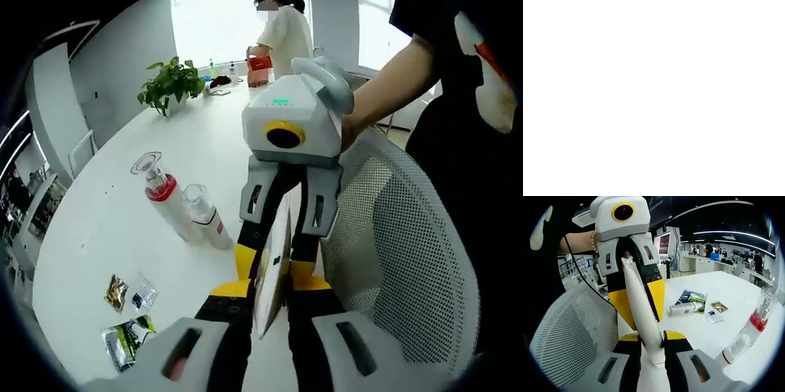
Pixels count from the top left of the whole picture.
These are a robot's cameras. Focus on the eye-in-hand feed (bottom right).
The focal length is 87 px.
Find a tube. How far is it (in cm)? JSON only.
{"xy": [642, 314], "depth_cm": 7.9}
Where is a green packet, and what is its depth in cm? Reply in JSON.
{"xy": [693, 298], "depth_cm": 34.8}
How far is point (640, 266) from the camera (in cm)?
10.4
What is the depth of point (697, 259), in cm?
251.1
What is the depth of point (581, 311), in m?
0.168
